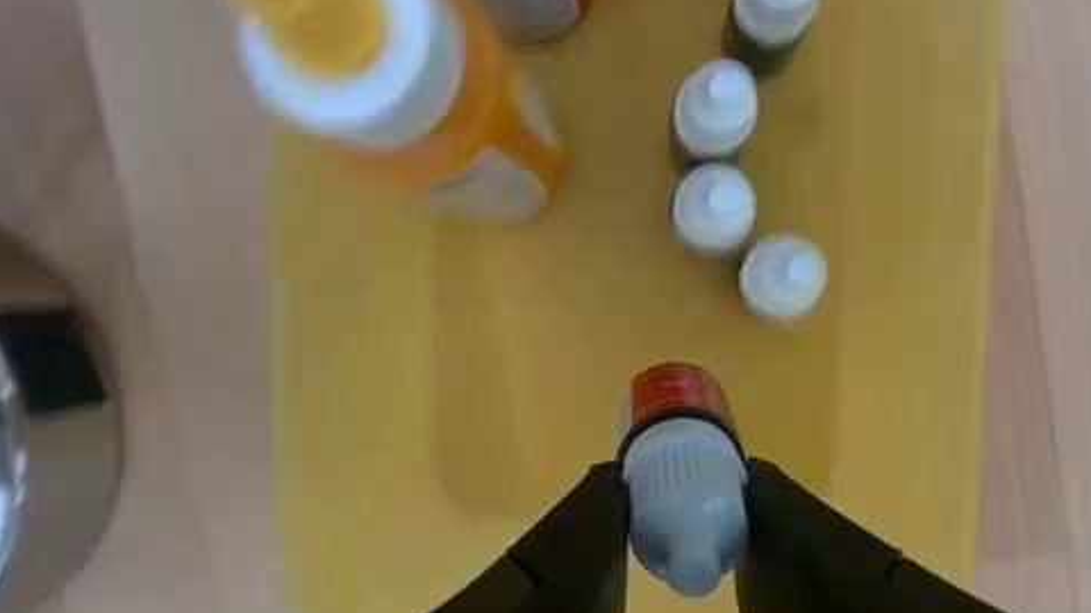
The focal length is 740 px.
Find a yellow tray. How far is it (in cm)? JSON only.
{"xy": [467, 337], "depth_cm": 21.1}
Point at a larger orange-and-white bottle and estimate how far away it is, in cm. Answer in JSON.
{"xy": [376, 64], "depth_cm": 9.4}
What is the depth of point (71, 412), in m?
0.189
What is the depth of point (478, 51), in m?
0.113
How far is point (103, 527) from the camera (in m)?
0.212
